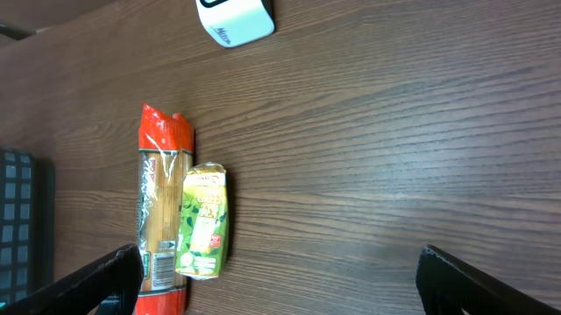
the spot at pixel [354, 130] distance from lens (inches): 12.8
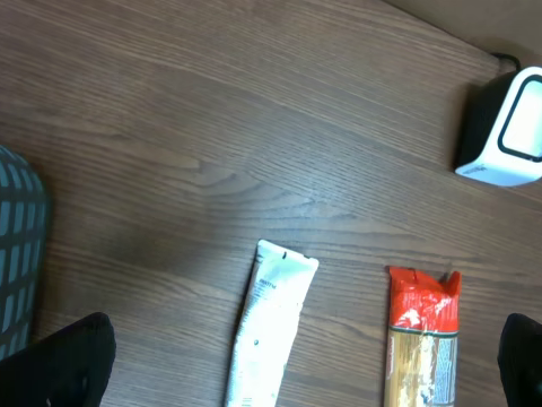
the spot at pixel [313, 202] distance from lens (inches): 16.3
